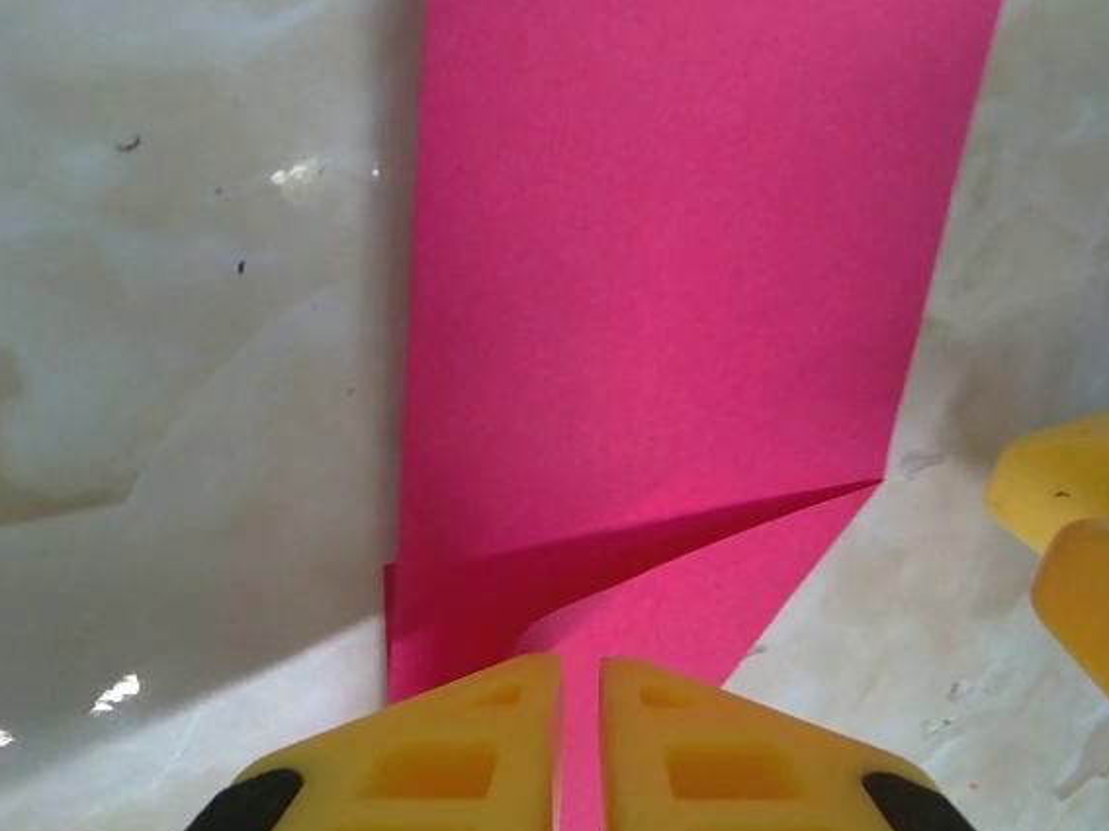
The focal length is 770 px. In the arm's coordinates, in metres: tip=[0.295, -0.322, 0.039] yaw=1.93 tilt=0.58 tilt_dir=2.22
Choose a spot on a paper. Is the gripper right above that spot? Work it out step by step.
Paper: pixel (689, 288)
Spot straight below the gripper: (498, 603)
Gap right in the picture ≈ 0.032 m
Gap up in the picture ≈ 0.043 m
Picture right, in the arm's axes = (cos(yaw), sin(yaw)) = (cos(1.93), sin(1.93)) = (-0.352, 0.936)
Picture up, in the arm's axes = (-sin(yaw), cos(yaw)) = (-0.936, -0.352)
Move = gap right × picture right + gap up × picture up = 0.032 × (-0.352, 0.936) + 0.043 × (-0.936, -0.352) = (-0.052, 0.015) m
Goal = tip + move = (0.295, -0.322) + (-0.052, 0.015) = (0.243, -0.307) m
Length of the move = √((-0.052)² + 0.015²) = 0.054 m
Lined up (within 0.02 m)? 0.054 ≥ 0.02, so no
